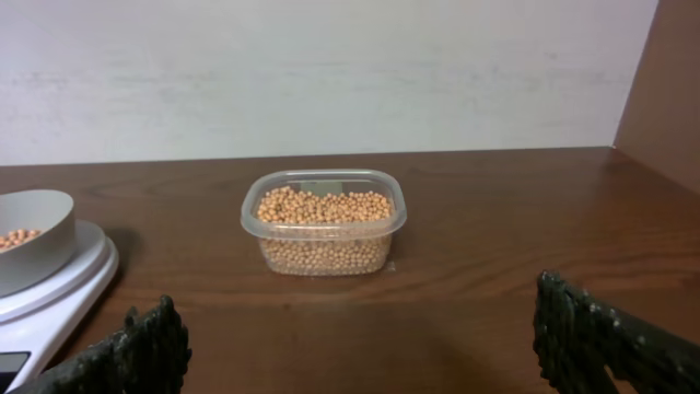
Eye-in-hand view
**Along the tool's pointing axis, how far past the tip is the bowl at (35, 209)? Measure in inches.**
9.8in.

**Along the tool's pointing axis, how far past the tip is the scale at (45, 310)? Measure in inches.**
6.3in.

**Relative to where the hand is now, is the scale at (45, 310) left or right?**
Left.

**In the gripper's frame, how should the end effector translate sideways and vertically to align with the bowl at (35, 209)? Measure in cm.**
32.3cm left and 9.3cm down.

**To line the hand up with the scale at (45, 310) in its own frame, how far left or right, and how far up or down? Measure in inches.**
10.2in left and 5.7in down.

